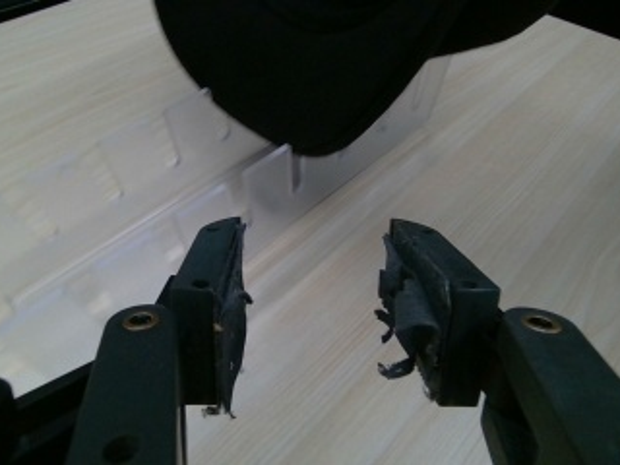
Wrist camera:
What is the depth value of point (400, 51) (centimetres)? approx. 16.0 cm
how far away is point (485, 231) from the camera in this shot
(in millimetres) approx. 270 mm
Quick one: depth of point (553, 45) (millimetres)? approx. 424 mm
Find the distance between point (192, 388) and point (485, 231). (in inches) approx. 9.3 in
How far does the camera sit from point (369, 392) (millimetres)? approx. 204 mm
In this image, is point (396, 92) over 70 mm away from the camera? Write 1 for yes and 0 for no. 1
